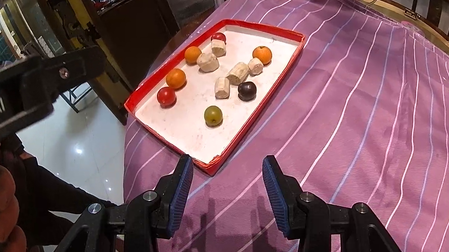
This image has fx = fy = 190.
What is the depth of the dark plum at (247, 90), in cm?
27.6
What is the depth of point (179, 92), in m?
0.327
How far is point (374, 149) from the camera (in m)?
0.192
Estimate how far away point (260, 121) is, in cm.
25.7
